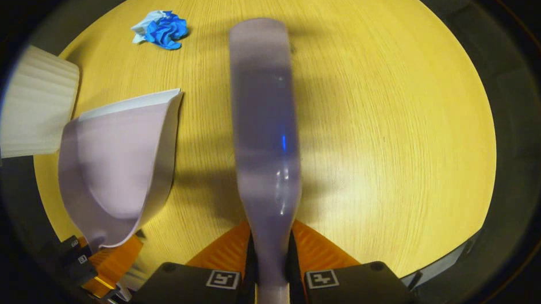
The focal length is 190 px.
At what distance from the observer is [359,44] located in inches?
5.33

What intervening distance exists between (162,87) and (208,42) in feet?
0.220

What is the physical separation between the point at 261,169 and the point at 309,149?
2.33 inches

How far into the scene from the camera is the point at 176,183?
0.145m

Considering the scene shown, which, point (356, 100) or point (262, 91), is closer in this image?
point (262, 91)

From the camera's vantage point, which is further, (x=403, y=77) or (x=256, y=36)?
(x=403, y=77)

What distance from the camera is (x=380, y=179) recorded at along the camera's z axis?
0.139 m

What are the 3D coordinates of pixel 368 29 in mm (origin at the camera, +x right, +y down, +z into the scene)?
(108, -152, 134)

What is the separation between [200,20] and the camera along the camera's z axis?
0.460ft

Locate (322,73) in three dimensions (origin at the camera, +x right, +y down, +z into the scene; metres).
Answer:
(0.045, -0.076, 0.138)

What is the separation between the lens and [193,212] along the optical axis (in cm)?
14.5

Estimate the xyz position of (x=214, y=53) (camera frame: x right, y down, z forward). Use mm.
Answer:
(-51, -104, 142)

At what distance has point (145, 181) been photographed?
14.5cm

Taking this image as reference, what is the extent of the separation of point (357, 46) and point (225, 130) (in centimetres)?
15.4

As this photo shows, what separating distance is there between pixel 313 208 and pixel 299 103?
0.097m

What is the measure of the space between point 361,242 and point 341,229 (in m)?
0.033

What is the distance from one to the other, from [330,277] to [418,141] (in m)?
0.158

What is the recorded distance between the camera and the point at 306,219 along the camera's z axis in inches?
5.61

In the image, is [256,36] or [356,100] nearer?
[256,36]

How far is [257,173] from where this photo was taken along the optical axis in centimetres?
9.4

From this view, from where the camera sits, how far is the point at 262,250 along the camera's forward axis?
0.313 feet
